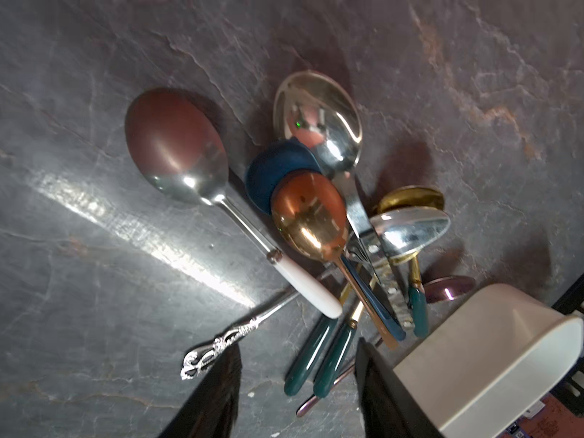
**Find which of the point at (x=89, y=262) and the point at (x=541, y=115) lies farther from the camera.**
The point at (x=541, y=115)

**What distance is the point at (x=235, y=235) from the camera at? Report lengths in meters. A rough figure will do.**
0.15 metres

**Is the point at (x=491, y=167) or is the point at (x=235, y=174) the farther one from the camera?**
The point at (x=491, y=167)

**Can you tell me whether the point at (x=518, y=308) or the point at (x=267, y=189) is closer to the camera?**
The point at (x=267, y=189)

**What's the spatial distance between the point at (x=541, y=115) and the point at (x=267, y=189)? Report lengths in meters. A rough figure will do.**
0.23 metres

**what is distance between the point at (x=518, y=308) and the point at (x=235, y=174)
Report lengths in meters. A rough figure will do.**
0.28 metres

